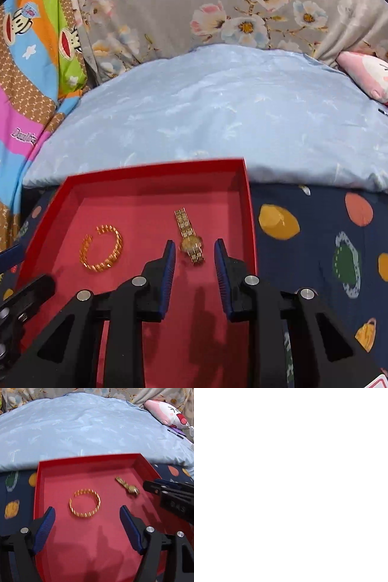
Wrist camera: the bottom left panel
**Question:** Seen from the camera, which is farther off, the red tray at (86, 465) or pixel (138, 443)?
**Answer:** pixel (138, 443)

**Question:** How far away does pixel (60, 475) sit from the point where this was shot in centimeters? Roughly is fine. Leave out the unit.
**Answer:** 25

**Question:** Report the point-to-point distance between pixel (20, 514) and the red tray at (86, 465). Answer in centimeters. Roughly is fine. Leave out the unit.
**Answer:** 18

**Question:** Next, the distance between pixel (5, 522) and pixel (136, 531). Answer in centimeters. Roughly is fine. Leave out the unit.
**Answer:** 22

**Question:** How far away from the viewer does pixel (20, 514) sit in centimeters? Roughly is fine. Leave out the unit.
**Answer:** 17

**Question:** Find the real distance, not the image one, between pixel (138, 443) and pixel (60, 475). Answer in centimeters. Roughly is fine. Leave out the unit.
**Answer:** 27

